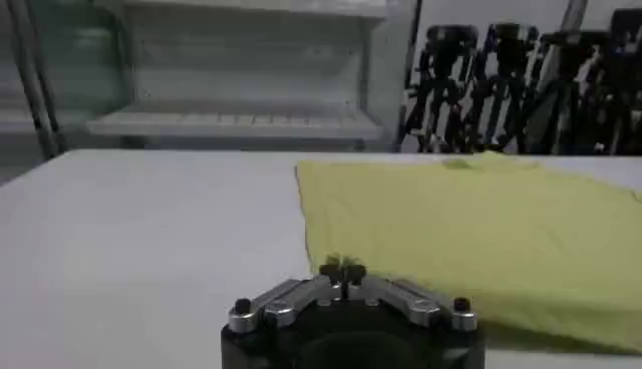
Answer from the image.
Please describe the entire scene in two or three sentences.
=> A yellow-green piece of fabric lies spread on a white tabletop, with a robotic gripper visible at the bottom of the view. Behind the table stands a light-colored shelving unit on the left, and several black tripod-like stands are lined up on the right.
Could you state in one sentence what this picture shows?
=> The picture shows a robotic gripper facing a white table on which a yellow-green cloth item is laid out.
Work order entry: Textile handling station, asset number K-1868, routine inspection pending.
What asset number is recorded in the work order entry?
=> The recorded asset number is K-1868.
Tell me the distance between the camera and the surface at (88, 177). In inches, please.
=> around 18.2 inches
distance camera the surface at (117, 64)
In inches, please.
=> around 46.6 inches
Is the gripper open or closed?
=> The gripper appears to be closed, as its fingertips meet in the middle.
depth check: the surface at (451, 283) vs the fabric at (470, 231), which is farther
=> the fabric at (470, 231)
